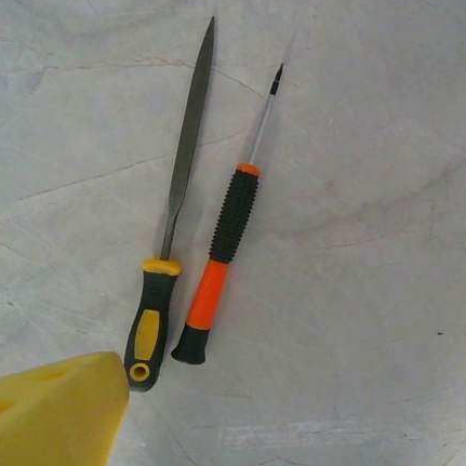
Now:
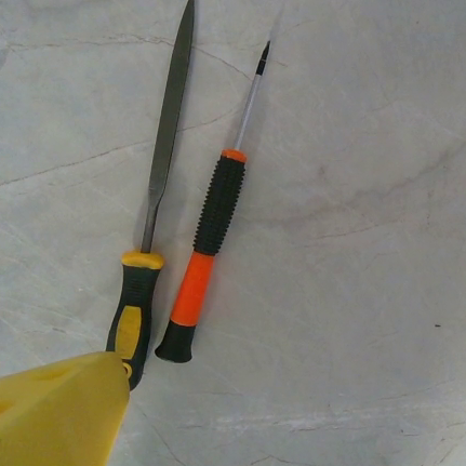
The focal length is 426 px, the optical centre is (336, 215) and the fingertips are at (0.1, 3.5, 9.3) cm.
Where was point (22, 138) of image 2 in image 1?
[53, 152]
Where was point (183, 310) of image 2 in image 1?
[198, 315]
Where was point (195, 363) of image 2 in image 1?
[208, 366]
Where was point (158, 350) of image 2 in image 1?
[174, 352]
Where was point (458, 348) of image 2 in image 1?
[460, 356]
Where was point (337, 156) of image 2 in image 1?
[345, 170]
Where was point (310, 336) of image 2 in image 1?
[318, 342]
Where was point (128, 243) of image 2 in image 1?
[148, 250]
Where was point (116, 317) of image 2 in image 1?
[136, 320]
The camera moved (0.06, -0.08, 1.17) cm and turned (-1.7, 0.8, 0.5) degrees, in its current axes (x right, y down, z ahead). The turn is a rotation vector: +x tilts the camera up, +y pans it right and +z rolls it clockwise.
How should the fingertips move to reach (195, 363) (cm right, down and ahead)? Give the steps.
In image 1: (208, 366)
Lens distortion: small
Corrected for the turn = (208, 366) rotated by (1.7, -0.8, -0.5) degrees = (204, 354)
Shift in x = 204 − 195 = 9 px, too small to triangulate
Estimated depth ≈ 19.7 cm
Right of the camera = (x − centre x) × depth / focal length = (195 − 336) × 19.7 / 426 = -6.5 cm
Down from the camera = (y − centre y) × depth / focal length = (363 − 215) × 19.7 / 426 = 6.8 cm
Offset = (right, down, depth) − fingertips = (-6.5, 6.8, 19.7) − (0.1, 3.5, 9.3) = (-6.6, 3.3, 10.4) cm
Would closing now pinch that exact spot? no
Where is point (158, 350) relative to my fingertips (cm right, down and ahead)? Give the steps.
In image 1: (174, 352)
Lens distortion: small
Corrected for the turn = (174, 352) rotated by (1.7, -0.8, -0.5) degrees = (170, 340)
Shift in x = 170 − 158 = 12 px
Pixels from centre = 170 − 336 = -166 px
Depth = (focal length × move right − pixels from centre × move ahead) / shift = (426 × 0.06 − (-166) × 1.17) / 12 = (25.56 − (-194.22)) / 12 = 219.78 / 12 = 18.3 cm
Right of the camera = (x − centre x) × depth / focal length = (158 − 336) × 18.3 / 426 = -7.6 cm
Down from the camera = (y − centre y) × depth / focal length = (350 − 215) × 18.3 / 426 = 5.8 cm
Offset = (right, down, depth) − fingertips = (-7.6, 5.8, 18.3) − (0.1, 3.5, 9.3) = (-7.7, 2.3, 9.0) cm
Would closing now pinch that exact spot? no
